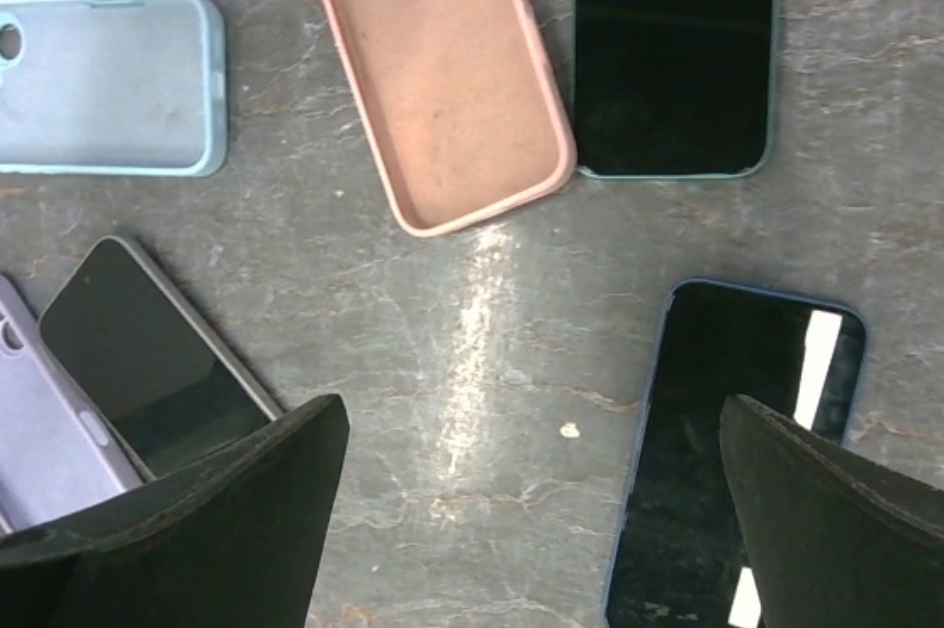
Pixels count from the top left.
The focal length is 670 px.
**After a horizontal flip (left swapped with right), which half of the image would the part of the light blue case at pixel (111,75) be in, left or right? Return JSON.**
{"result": "right"}

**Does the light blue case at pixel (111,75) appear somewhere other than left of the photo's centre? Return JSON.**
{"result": "no"}

